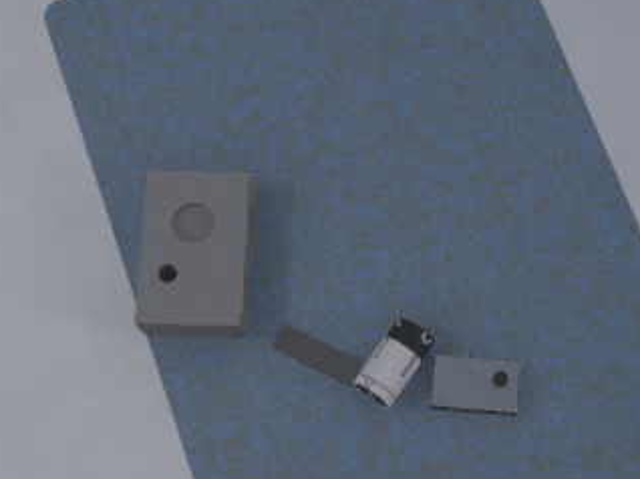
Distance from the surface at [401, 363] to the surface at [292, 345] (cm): 9
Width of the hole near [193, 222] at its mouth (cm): 3
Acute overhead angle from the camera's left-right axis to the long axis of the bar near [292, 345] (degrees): 28
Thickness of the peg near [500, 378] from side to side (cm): 1
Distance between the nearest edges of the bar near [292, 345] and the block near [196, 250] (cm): 2
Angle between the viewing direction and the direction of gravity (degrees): 19
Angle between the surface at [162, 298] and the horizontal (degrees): 0
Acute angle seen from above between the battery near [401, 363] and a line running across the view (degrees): 55
